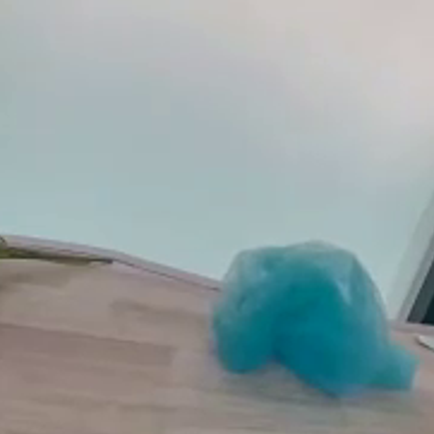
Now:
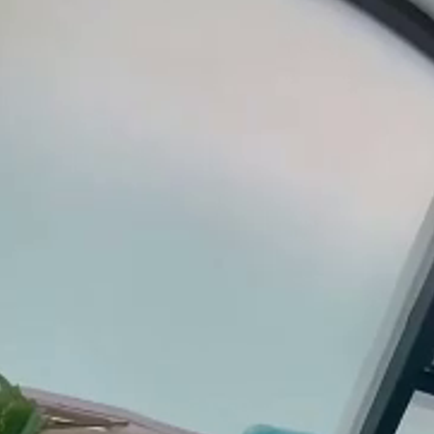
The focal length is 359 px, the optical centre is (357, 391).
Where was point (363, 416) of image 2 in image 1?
[413, 294]
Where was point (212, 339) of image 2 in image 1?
[236, 197]
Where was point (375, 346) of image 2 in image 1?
[429, 212]
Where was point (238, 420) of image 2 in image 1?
hidden
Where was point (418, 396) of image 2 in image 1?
out of view
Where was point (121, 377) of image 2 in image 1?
[136, 246]
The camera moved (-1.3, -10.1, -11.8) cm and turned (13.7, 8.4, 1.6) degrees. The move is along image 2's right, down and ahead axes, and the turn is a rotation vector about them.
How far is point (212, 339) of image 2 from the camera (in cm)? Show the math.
In image 1: (236, 197)
Lens distortion: too large to triangulate
Estimated depth: about 80.8 cm
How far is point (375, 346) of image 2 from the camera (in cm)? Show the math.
In image 1: (429, 212)
Lens distortion: too large to triangulate
Estimated depth: about 101.1 cm
